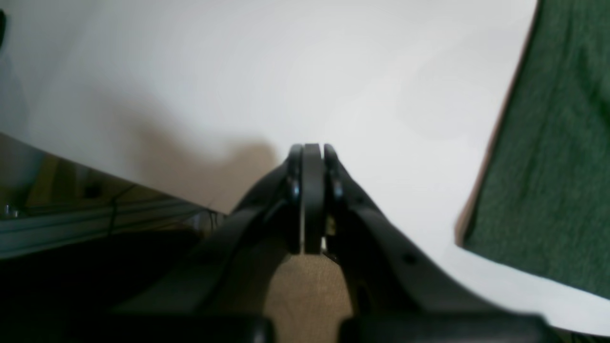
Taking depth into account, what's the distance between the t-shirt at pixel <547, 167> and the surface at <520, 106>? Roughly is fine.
3 centimeters
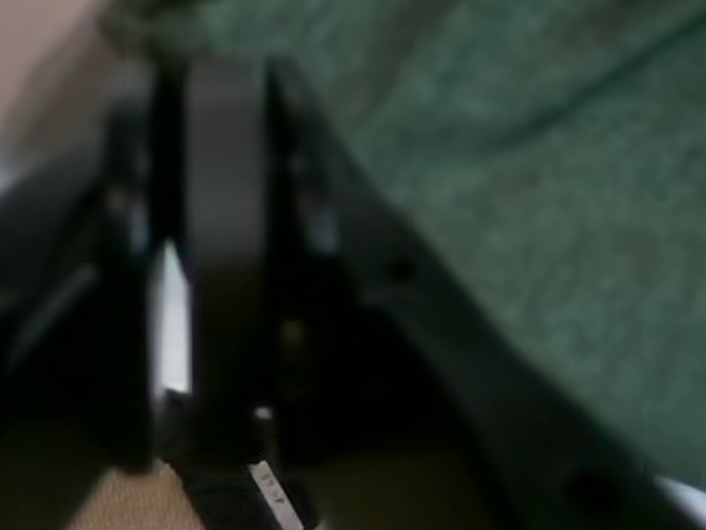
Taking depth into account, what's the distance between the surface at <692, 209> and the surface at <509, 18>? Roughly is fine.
5 centimeters
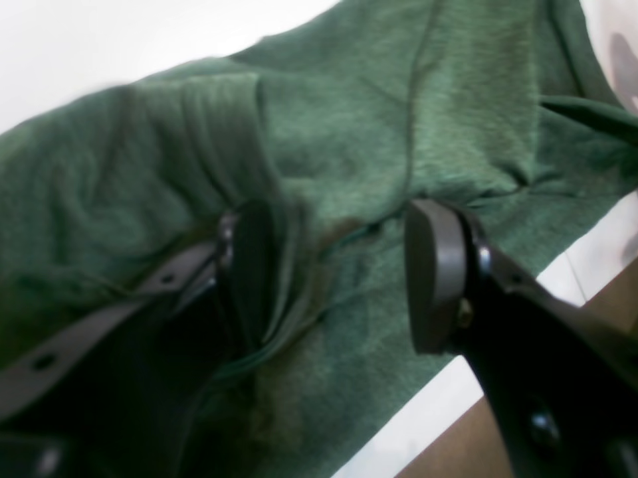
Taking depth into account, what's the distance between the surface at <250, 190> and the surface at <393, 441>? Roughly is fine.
13 centimeters
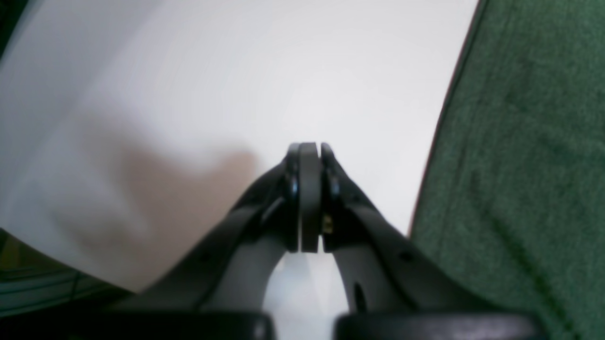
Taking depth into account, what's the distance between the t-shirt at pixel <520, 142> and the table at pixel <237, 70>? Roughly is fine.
21 centimeters
